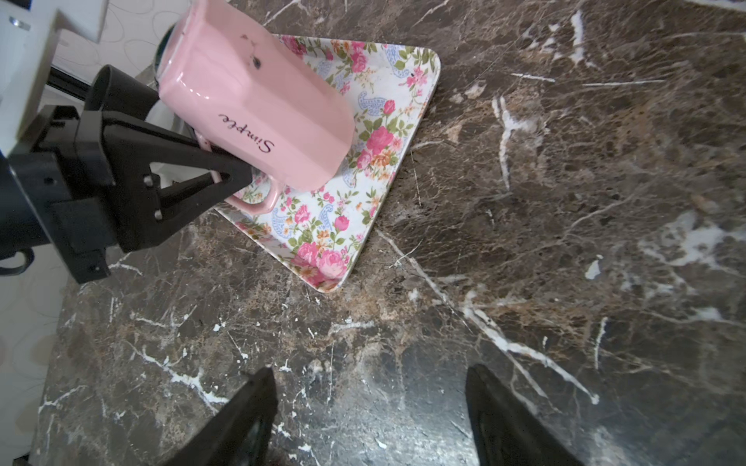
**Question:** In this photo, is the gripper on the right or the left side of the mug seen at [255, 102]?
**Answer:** Right.

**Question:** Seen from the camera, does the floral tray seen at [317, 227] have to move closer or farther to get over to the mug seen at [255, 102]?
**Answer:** Closer.

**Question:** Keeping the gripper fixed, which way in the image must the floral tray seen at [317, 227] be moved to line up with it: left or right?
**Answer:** Right.

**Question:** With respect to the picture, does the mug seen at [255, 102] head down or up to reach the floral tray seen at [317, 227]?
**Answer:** Down.

